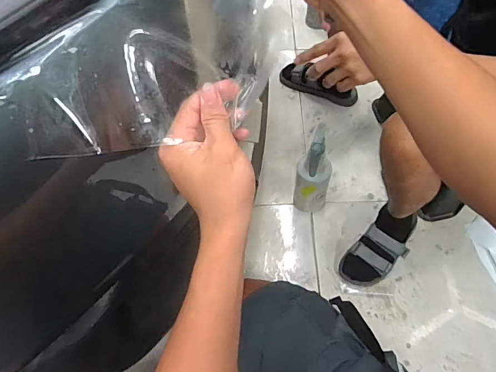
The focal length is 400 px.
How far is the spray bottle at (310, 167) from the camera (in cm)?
92.9
